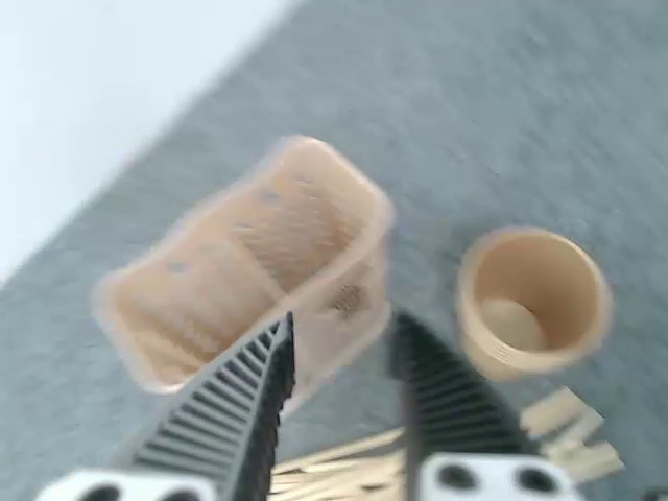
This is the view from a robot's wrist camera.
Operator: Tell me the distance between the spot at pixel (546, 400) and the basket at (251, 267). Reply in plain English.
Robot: The spot at pixel (546, 400) and the basket at (251, 267) are 22.7 cm apart.
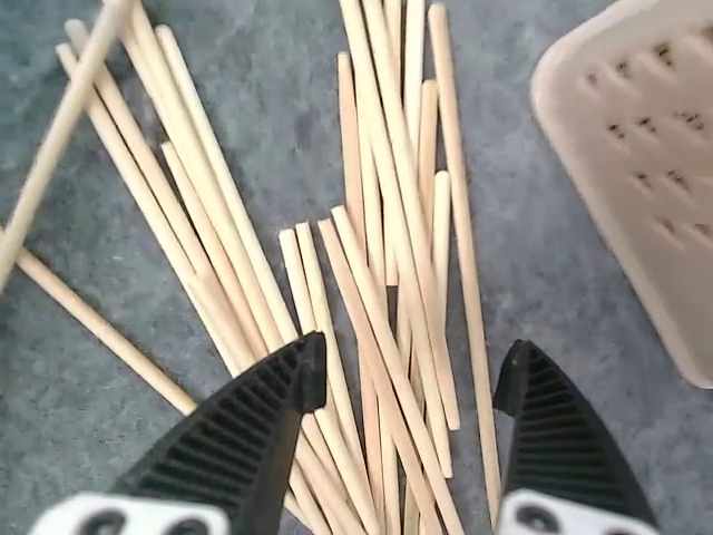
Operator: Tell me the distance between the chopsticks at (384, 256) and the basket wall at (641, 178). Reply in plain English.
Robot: The chopsticks at (384, 256) and the basket wall at (641, 178) are 8.2 cm apart.
